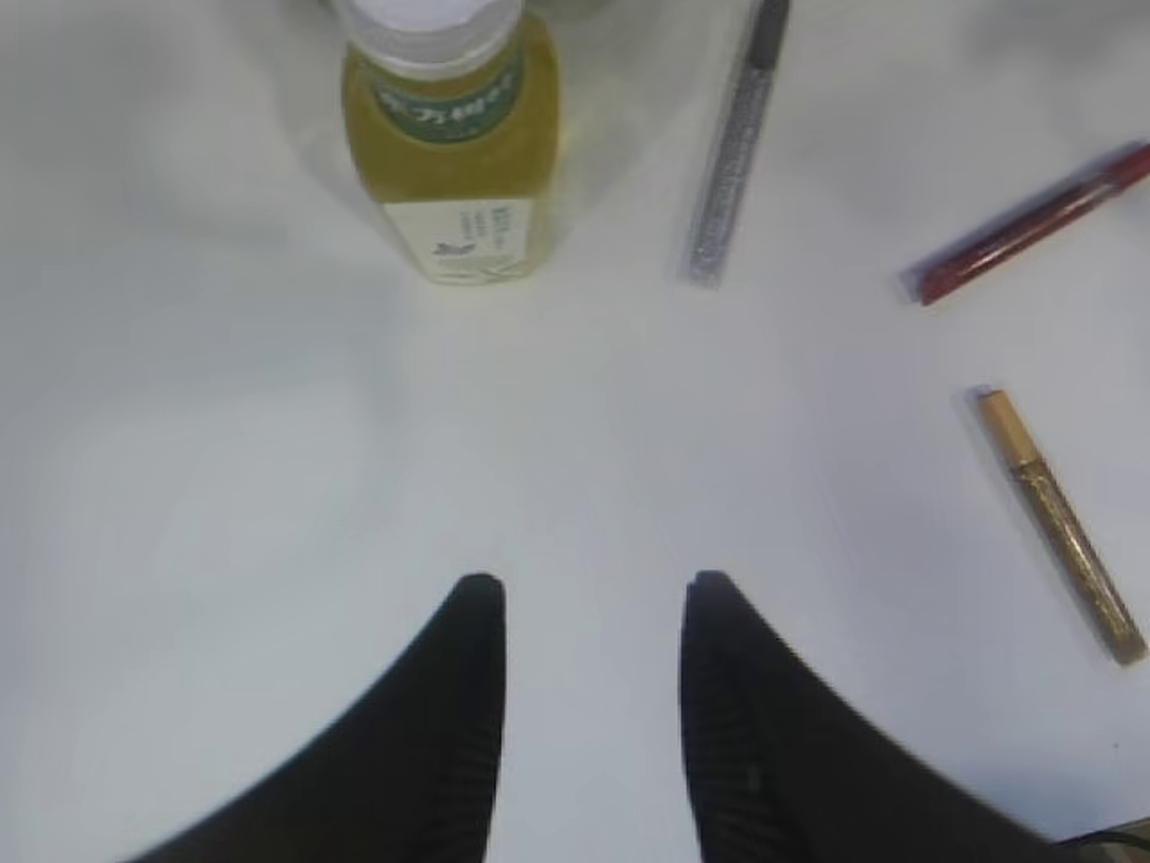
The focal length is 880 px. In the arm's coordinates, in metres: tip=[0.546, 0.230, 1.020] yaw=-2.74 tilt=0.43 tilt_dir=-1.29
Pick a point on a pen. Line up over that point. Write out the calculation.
Pen: pixel (1052, 511)
Going straight down, the gripper lands at: (549, 512)
Gap right in the image ≈ 0.210 m
Gap up in the image ≈ 0.002 m
Image right, in the arm's axes = (cos(yaw), sin(yaw)) = (cos(-2.74), sin(-2.74)) = (-0.920, -0.391)
Image up, in the arm's axes = (-sin(yaw), cos(yaw)) = (0.391, -0.920)
Move = gap right × image right + gap up × image up = 0.210 × (-0.920, -0.391) + 0.002 × (0.391, -0.920) = (-0.192, -0.084) m
Target = tip + move = (0.546, 0.230) + (-0.192, -0.084) = (0.354, 0.146) m
Length of the move = √((-0.192)² + (-0.084)²) = 0.210 m
Lined up before moving (within 0.02 m)? 0.210 ≥ 0.02, so no
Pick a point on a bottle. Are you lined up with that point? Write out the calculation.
Bottle: pixel (450, 80)
Going straight down, the gripper lands at: (549, 512)
Gap right in the image ≈ -0.027 m
Gap up in the image ≈ 0.107 m
Image right, in the arm's axes = (cos(yaw), sin(yaw)) = (cos(-2.74), sin(-2.74)) = (-0.920, -0.391)
Image up, in the arm's axes = (-sin(yaw), cos(yaw)) = (0.391, -0.920)
Move = gap right × image right + gap up × image up = -0.027 × (-0.920, -0.391) + 0.107 × (0.391, -0.920) = (0.067, -0.088) m
Target = tip + move = (0.546, 0.230) + (0.067, -0.088) = (0.613, 0.142) m
Length of the move = √(0.067² + (-0.088)²) = 0.111 m
Lined up (within 0.02 m)? 0.111 ≥ 0.02, so no
